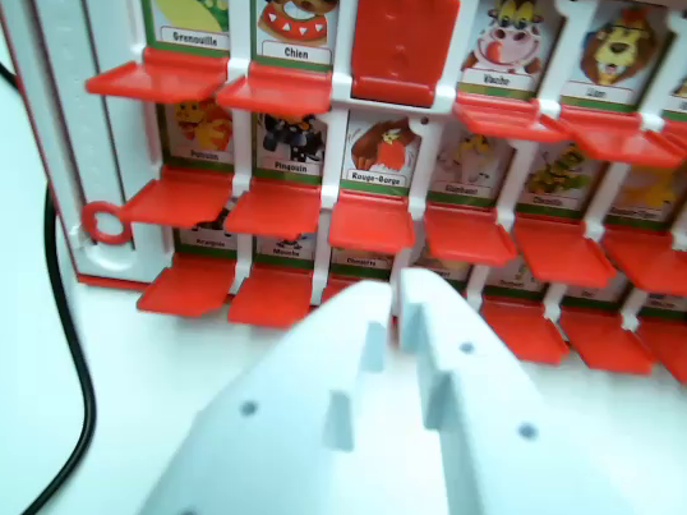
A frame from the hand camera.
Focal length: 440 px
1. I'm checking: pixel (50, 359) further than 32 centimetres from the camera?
no
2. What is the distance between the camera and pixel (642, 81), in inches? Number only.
5.1
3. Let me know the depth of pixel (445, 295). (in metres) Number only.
0.089
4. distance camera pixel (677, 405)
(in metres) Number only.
0.192
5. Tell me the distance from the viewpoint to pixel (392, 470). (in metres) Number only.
0.178
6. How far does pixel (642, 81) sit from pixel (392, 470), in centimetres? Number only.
16.1
